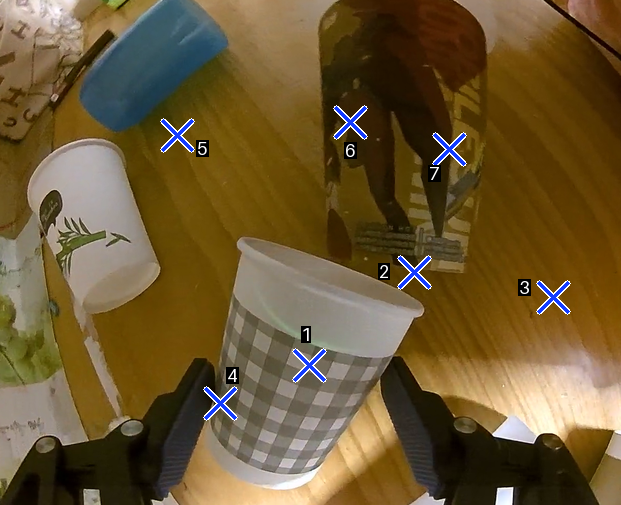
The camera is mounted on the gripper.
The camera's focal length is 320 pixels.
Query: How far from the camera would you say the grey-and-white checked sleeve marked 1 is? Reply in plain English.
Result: From the lens, the grey-and-white checked sleeve marked 1 is about 8.4 centimetres away.
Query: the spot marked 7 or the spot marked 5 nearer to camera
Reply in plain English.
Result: In this photo, of the spot marked 7 and the spot marked 5, the one closer to the camera is the spot marked 7.
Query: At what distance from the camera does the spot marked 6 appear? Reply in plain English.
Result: From the viewpoint of this photo, the spot marked 6 is 9.8 centimetres away.
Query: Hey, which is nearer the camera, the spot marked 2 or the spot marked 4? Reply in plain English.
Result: The nearer to the camera, of the spot marked 2 and the spot marked 4, is the spot marked 4.
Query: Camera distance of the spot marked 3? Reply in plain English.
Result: The range from the camera to the spot marked 3 is 12.4 centimetres.
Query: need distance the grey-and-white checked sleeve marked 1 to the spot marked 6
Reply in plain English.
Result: The vector from the grey-and-white checked sleeve marked 1 to the spot marked 6 has a length of 7.6 centimetres.
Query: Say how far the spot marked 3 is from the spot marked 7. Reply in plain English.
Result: As the crow flies, the spot marked 3 to the spot marked 7 is 10.1 centimetres.
